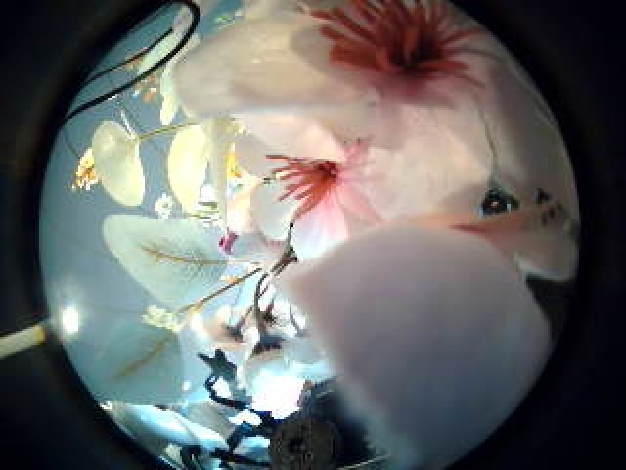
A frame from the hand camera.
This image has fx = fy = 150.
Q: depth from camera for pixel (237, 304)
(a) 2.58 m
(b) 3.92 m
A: (a) 2.58 m
